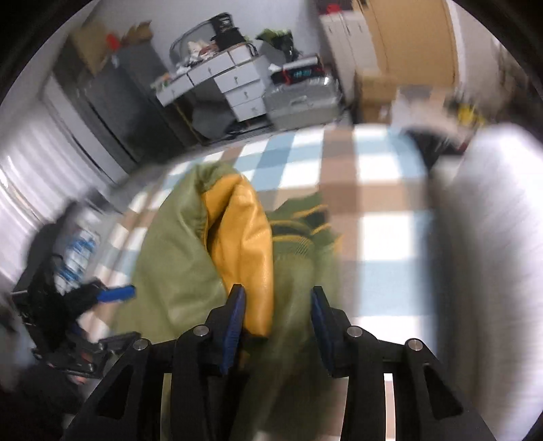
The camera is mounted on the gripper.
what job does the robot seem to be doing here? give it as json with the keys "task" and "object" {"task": "folding or handling clothing", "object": "green jacket"}
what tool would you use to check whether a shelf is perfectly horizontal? a spirit level
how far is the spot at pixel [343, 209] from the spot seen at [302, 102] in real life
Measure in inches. about 42.9 inches
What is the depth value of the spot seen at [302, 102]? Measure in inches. about 41.4 inches
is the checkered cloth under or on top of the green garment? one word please under
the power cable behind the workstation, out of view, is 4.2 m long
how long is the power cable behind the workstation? 4.2 m
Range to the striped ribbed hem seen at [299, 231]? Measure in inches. about 9.5 inches
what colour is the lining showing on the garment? orange
